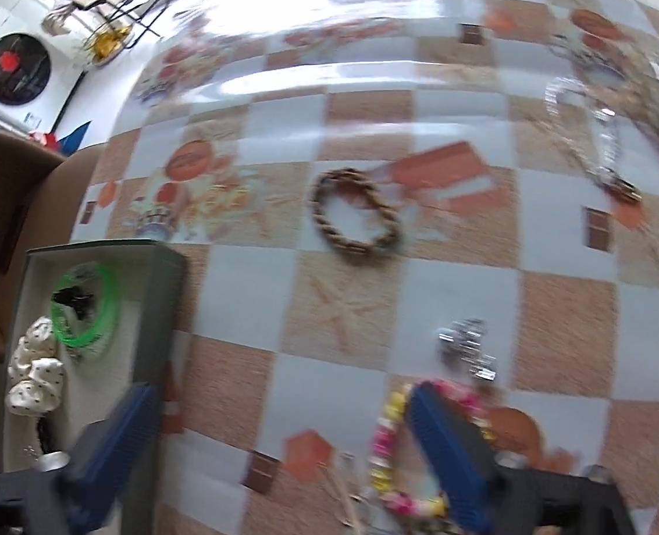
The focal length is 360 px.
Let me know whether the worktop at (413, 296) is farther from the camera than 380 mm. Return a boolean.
false
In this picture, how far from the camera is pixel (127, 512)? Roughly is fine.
approximately 167 mm
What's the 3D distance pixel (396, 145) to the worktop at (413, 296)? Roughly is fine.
approximately 101 mm
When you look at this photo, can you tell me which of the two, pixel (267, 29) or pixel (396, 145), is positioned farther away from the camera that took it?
pixel (267, 29)
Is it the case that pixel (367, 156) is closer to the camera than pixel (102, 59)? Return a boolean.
true
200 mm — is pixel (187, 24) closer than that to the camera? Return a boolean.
false
